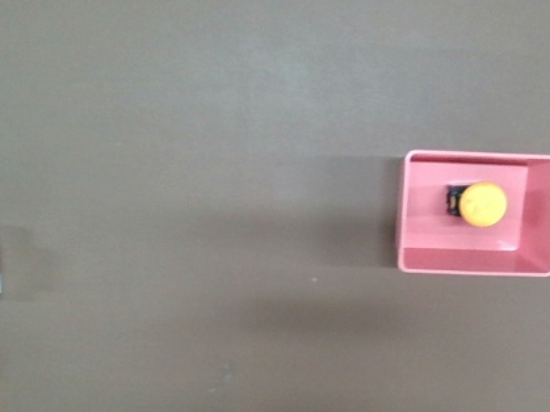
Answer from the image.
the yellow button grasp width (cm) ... 3.8
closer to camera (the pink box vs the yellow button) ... yellow button
